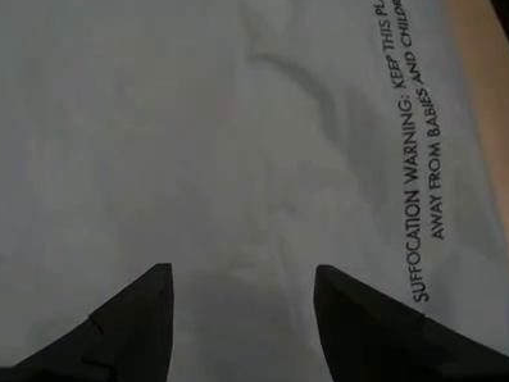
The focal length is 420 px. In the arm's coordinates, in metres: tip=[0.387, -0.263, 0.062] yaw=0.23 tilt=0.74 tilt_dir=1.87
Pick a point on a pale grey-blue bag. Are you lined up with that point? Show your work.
Pale grey-blue bag: pixel (108, 144)
Going straight down, the gripper lands at: (236, 317)
Gap right in the picture ≈ -0.060 m
Gap up in the picture ≈ 0.079 m
Picture right, in the arm's axes = (cos(yaw), sin(yaw)) = (cos(0.23), sin(0.23)) = (0.974, 0.228)
Picture up, in the arm's axes = (-sin(yaw), cos(yaw)) = (-0.228, 0.974)
Move = gap right × picture right + gap up × picture up = -0.060 × (0.974, 0.228) + 0.079 × (-0.228, 0.974) = (-0.076, 0.063) m
New position = tip + move = (0.387, -0.263) + (-0.076, 0.063) = (0.311, -0.200) m
Distance to move = √((-0.076)² + 0.063²) = 0.099 m
Lined up (within 0.02 m)? 0.099 ≥ 0.02, so no
